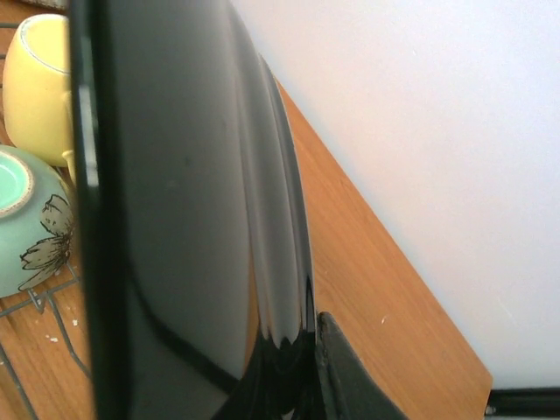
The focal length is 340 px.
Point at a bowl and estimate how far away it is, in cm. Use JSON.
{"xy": [36, 212], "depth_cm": 23.1}
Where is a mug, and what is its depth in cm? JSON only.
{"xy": [36, 92], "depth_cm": 23.5}
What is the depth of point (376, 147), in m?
0.528
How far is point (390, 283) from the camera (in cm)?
51.1
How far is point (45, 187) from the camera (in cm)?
24.2
